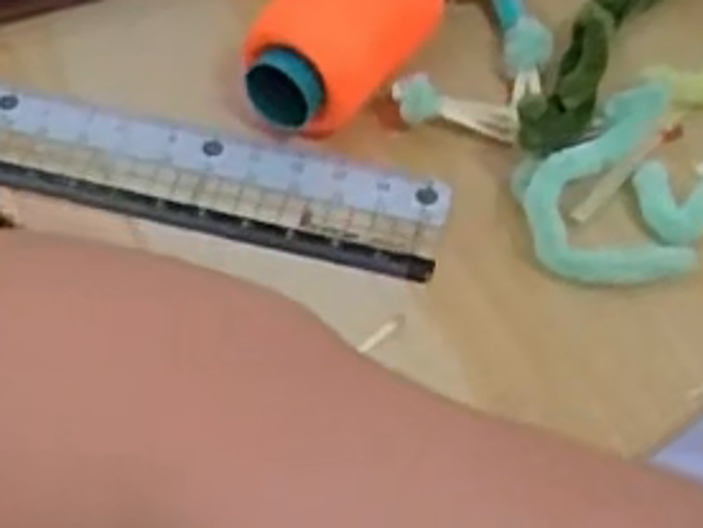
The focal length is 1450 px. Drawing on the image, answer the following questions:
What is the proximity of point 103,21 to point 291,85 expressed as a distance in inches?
2.84

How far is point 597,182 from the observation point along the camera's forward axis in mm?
325

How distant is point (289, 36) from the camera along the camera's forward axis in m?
0.319

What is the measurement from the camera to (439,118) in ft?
1.100

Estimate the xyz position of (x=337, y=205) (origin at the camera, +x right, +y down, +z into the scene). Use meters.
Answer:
(-0.003, -0.013, 0.321)

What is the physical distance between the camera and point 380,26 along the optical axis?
324 millimetres

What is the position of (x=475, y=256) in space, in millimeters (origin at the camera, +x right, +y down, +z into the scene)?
(27, -2, 316)

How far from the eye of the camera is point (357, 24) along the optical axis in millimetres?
322

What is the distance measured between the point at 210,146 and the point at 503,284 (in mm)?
73

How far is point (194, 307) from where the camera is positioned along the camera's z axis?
20.9 cm

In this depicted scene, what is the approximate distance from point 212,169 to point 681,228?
0.104 m

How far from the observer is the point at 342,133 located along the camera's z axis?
0.332 m

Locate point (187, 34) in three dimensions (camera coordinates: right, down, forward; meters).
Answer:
(-0.043, -0.060, 0.379)

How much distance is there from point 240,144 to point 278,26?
0.092 feet

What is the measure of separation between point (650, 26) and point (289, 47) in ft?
0.333

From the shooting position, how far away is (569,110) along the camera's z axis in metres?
0.328

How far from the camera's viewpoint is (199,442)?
197 mm

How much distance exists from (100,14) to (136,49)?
17mm
